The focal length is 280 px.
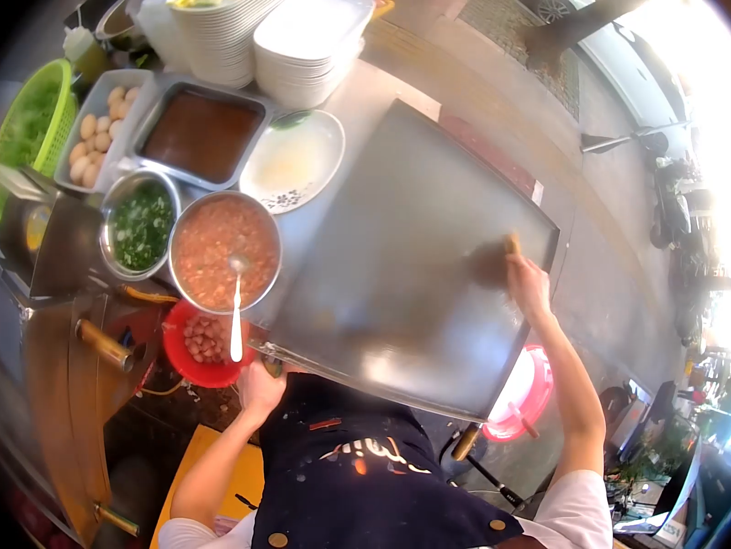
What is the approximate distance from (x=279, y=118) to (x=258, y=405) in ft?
1.657

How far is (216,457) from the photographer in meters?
0.317

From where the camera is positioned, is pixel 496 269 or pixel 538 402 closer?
pixel 496 269

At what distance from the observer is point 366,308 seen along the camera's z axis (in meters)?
0.590

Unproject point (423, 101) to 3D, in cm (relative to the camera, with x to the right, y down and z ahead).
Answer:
(12.9, -39.9, 54.8)

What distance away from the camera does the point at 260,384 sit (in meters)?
0.426

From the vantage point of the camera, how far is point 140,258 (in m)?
0.380

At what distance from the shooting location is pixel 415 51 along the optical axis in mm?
1469

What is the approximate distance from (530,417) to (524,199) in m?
0.722

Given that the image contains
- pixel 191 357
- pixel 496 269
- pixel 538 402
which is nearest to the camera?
pixel 496 269

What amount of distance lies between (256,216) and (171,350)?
2.659 feet

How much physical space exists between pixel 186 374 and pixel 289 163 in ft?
2.747

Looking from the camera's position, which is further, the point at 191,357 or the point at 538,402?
the point at 191,357

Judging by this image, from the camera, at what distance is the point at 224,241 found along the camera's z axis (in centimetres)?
37.5

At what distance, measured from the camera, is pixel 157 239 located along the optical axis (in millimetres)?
398

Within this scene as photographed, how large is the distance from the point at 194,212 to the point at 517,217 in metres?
0.672

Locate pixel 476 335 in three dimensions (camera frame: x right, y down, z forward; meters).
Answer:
(0.261, 0.143, 0.617)

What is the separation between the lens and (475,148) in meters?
0.572

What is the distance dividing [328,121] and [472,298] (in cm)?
48.9

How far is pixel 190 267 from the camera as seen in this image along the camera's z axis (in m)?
0.362

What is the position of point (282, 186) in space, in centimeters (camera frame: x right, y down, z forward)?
(-15.0, -15.7, 47.3)

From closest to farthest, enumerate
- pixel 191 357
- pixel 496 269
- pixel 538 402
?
pixel 496 269 → pixel 538 402 → pixel 191 357
